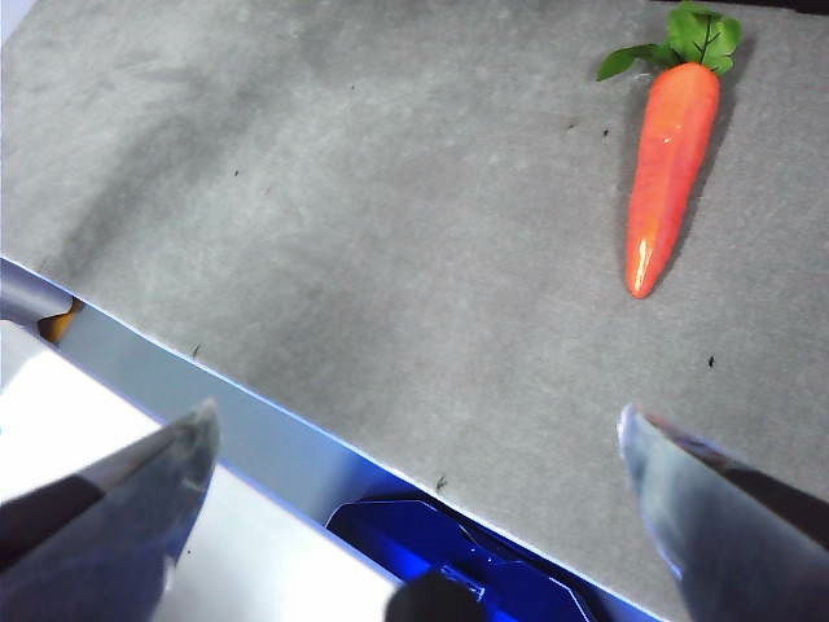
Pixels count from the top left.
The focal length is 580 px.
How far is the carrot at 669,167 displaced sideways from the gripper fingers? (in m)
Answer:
0.138 m to the right
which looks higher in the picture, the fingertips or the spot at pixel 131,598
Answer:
the fingertips
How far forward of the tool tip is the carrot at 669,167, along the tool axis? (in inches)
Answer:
8.7 in
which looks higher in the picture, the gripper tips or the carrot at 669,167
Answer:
the carrot at 669,167
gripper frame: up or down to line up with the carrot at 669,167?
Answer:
up
